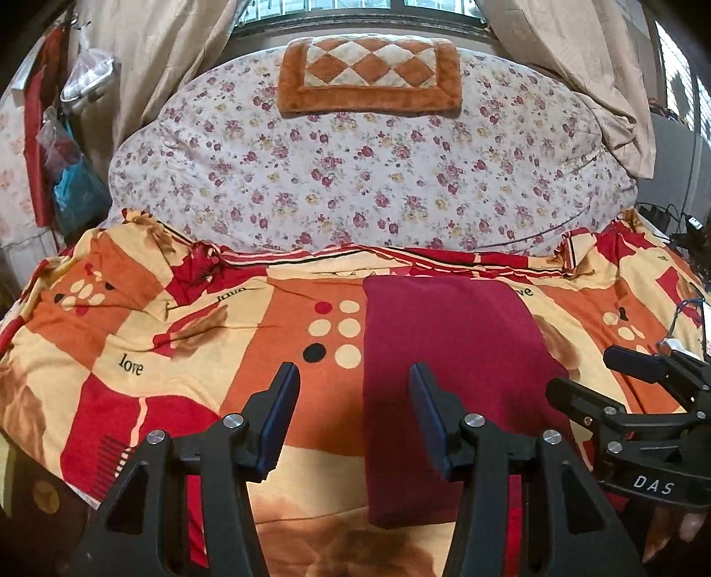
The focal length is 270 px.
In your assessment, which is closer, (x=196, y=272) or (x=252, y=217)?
(x=196, y=272)

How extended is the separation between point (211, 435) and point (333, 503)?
0.561 ft

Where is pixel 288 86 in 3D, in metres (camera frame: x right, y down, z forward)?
(-0.142, -0.446, 0.438)

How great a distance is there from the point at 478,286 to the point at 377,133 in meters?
0.39

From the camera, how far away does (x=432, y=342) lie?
0.23m

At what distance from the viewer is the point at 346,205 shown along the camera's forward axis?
1.655ft

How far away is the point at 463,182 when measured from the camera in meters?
0.50

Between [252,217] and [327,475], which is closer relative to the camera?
[327,475]

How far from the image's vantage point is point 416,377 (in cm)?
10.4

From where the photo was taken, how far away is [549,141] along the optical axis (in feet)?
1.53

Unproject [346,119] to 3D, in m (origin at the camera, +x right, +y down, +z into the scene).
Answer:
(-0.018, -0.362, 0.470)

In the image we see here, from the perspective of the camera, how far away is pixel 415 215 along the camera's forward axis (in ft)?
1.66

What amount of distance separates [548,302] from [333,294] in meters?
0.37

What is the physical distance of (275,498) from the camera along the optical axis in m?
0.18

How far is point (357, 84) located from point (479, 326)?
0.52m

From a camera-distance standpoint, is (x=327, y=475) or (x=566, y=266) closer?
(x=327, y=475)

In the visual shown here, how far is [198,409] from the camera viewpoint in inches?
9.16
